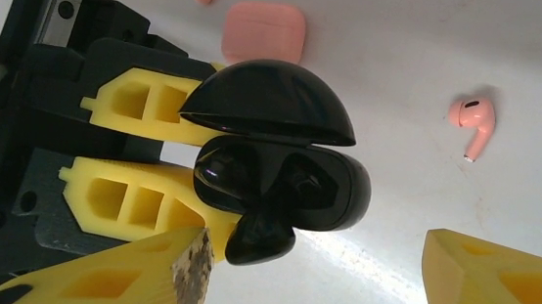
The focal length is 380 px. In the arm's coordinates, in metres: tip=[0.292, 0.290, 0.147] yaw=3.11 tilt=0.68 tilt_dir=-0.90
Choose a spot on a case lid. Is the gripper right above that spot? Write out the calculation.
Case lid: at (259, 98)
Spot straight below the gripper: (316, 246)
Gap right in the image ≈ -0.004 m
Gap up in the image ≈ 0.036 m
Image right, in the arm's axes = (cos(yaw), sin(yaw)) = (cos(3.11), sin(3.11)) = (-1.000, 0.032)
Image up, in the arm's axes = (-sin(yaw), cos(yaw)) = (-0.032, -1.000)
Move = gap right × image right + gap up × image up = -0.004 × (-1.000, 0.032) + 0.036 × (-0.032, -1.000) = (0.003, -0.036) m
Goal = tip + move = (0.292, 0.290) + (0.003, -0.036) = (0.295, 0.254) m
Length of the move = √(0.003² + (-0.036)²) = 0.036 m
Lined up (within 0.02 m)? 0.036 ≥ 0.02, so no
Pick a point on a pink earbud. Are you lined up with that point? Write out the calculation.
Pink earbud: at (474, 112)
Spot straight below the gripper: (316, 246)
Gap right in the image ≈ 0.027 m
Gap up in the image ≈ 0.036 m
Image right, in the arm's axes = (cos(yaw), sin(yaw)) = (cos(3.11), sin(3.11)) = (-1.000, 0.032)
Image up, in the arm's axes = (-sin(yaw), cos(yaw)) = (-0.032, -1.000)
Move = gap right × image right + gap up × image up = 0.027 × (-1.000, 0.032) + 0.036 × (-0.032, -1.000) = (-0.028, -0.035) m
Goal = tip + move = (0.292, 0.290) + (-0.028, -0.035) = (0.264, 0.255) m
Length of the move = √((-0.028)² + (-0.035)²) = 0.045 m
Lined up (within 0.02 m)? 0.045 ≥ 0.02, so no
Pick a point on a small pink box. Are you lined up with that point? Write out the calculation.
Small pink box: at (261, 30)
Spot straight below the gripper: (316, 246)
Gap right in the image ≈ -0.096 m
Gap up in the image ≈ 0.089 m
Image right, in the arm's axes = (cos(yaw), sin(yaw)) = (cos(3.11), sin(3.11)) = (-1.000, 0.032)
Image up, in the arm's axes = (-sin(yaw), cos(yaw)) = (-0.032, -1.000)
Move = gap right × image right + gap up × image up = -0.096 × (-1.000, 0.032) + 0.089 × (-0.032, -1.000) = (0.093, -0.092) m
Goal = tip + move = (0.292, 0.290) + (0.093, -0.092) = (0.385, 0.198) m
Length of the move = √(0.093² + (-0.092)²) = 0.131 m
Lined up (within 0.02 m)? 0.131 ≥ 0.02, so no
